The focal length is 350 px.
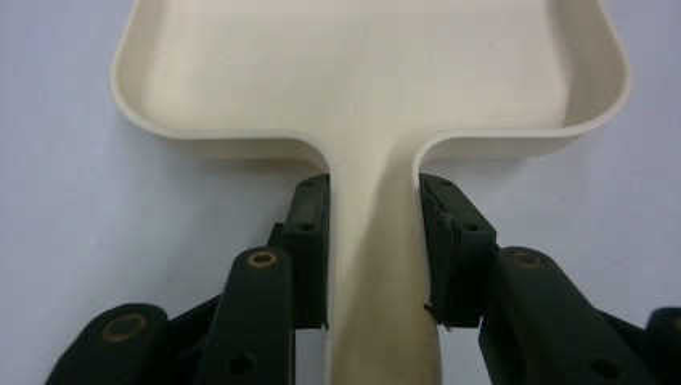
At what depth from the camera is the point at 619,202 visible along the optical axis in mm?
140

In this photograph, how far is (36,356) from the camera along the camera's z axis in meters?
0.128

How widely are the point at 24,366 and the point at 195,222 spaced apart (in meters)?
0.078

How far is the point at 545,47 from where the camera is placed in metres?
0.136

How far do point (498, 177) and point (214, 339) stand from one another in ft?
0.412

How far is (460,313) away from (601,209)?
10.1 cm

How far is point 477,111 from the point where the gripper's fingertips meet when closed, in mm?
55

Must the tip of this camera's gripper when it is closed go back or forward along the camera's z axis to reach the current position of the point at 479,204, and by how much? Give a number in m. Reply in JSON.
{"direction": "forward", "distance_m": 0.026}

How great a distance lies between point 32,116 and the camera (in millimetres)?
148

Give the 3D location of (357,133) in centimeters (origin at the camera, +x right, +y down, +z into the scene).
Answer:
(0.6, -2.0, 12.1)

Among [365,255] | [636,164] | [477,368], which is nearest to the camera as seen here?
[365,255]

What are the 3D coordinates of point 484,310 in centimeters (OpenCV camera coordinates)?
(3.1, 2.5, 7.5)

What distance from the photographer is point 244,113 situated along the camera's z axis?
0.415 feet

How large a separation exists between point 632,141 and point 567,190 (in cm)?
3.7

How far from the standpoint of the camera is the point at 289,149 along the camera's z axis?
0.099m

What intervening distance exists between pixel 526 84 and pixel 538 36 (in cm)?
2.6

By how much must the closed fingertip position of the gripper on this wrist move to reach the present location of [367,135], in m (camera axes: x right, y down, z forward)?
(-0.001, -0.027, 0.006)

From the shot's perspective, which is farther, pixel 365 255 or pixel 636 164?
pixel 636 164

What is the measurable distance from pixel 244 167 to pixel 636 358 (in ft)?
0.421

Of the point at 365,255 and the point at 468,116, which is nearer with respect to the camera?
the point at 365,255

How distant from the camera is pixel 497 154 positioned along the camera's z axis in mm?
112

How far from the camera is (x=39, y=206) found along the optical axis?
0.458ft

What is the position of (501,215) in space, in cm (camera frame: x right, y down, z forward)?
(6.4, 0.9, 13.8)

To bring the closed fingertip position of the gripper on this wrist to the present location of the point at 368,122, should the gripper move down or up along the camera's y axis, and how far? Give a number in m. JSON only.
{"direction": "up", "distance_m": 0.032}

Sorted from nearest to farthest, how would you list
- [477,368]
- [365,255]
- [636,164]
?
[365,255], [477,368], [636,164]

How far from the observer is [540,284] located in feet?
0.205
